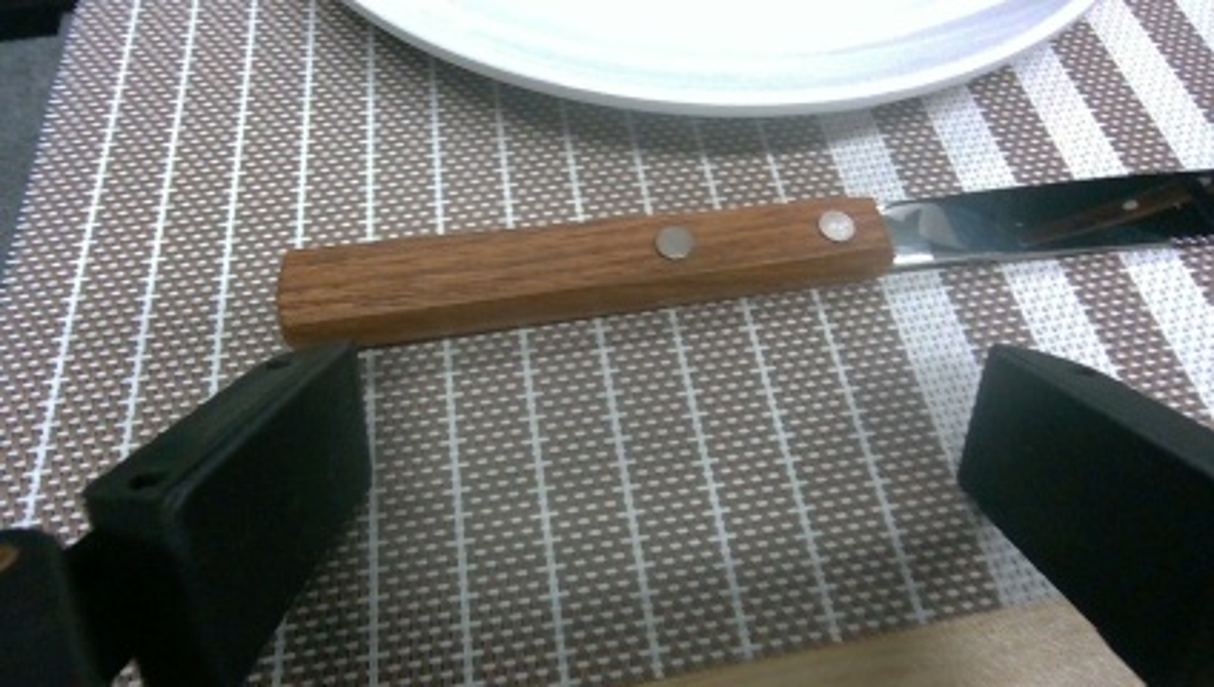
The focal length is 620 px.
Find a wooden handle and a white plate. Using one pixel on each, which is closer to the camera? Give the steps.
Wooden handle: pixel (422, 287), depth ~ 9.6 cm
White plate: pixel (720, 58), depth ~ 12.1 cm
Comparison: 9.6 < 12.1
Answer: wooden handle
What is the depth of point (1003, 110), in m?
0.126
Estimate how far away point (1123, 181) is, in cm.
11.6
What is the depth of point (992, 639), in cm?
8.7
